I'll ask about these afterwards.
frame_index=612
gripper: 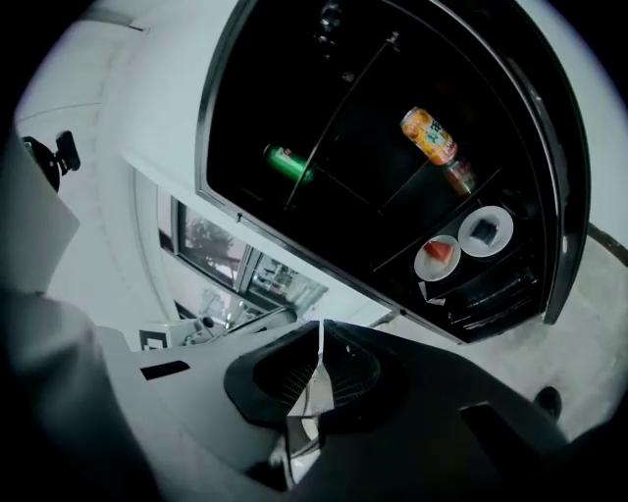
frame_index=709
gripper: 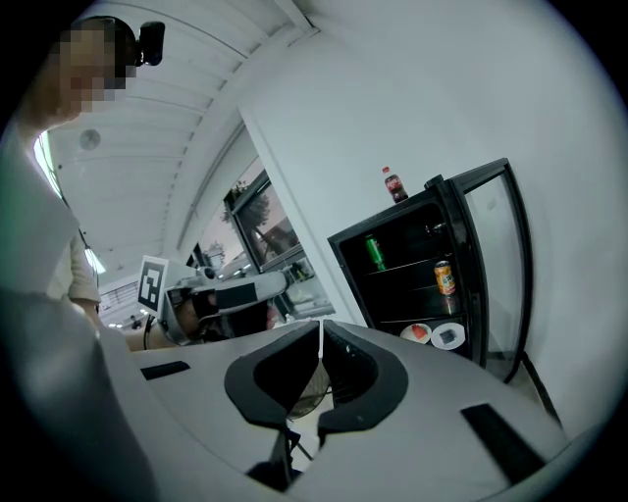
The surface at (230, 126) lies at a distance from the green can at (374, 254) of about 1873 millimeters.
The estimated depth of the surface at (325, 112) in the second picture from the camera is 676 millimeters.
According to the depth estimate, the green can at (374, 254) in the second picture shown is 549 millimeters from the camera.
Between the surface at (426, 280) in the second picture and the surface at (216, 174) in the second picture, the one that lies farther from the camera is the surface at (216, 174) in the second picture.
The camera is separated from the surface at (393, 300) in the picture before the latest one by 284 millimeters.
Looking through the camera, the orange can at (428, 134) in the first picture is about 184 millimeters away.
